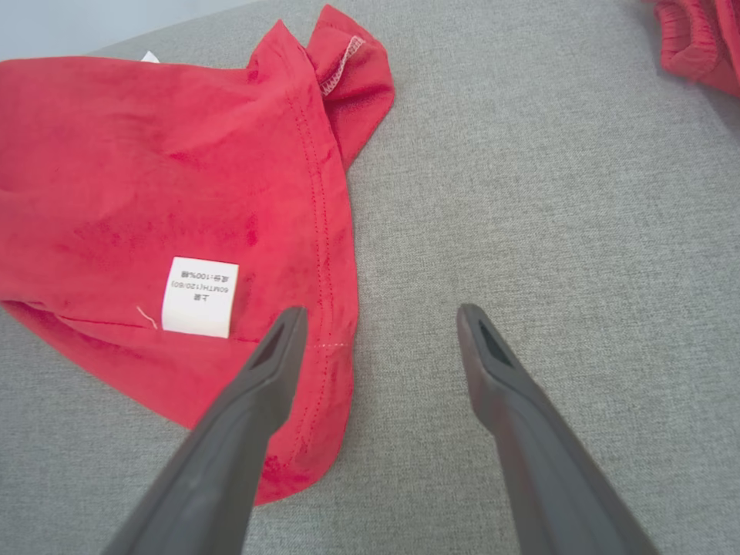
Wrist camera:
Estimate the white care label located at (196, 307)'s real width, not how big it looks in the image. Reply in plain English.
To grasp the white care label located at (196, 307), the gripper must open about 0.027 m.
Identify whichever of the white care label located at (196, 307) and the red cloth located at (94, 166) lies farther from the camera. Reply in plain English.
Of the white care label located at (196, 307) and the red cloth located at (94, 166), the one with the larger depth is the red cloth.
